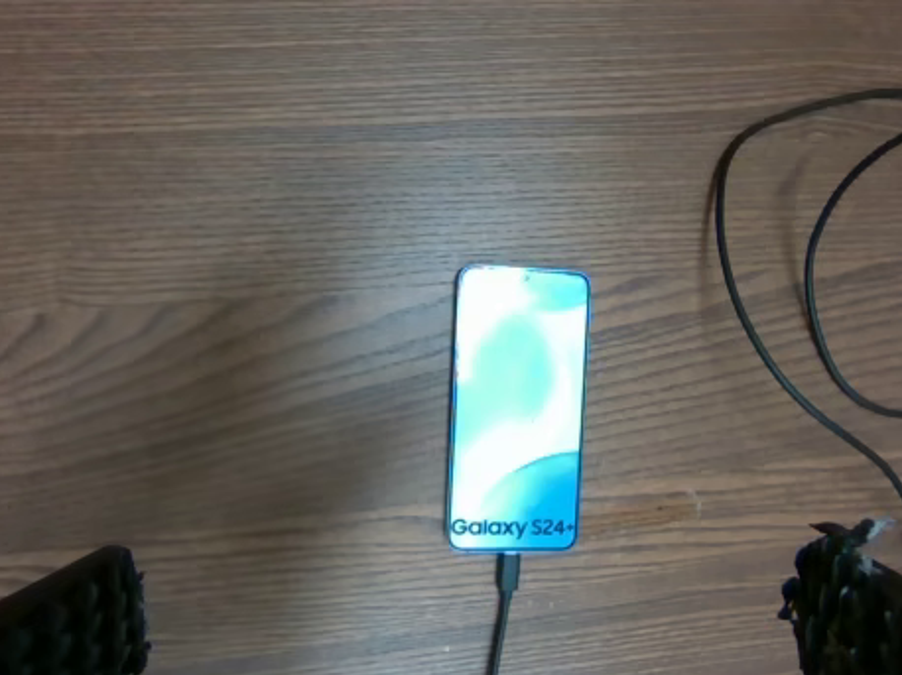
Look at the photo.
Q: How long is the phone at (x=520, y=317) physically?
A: About 15.6 cm.
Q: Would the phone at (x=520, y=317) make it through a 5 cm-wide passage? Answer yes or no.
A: No.
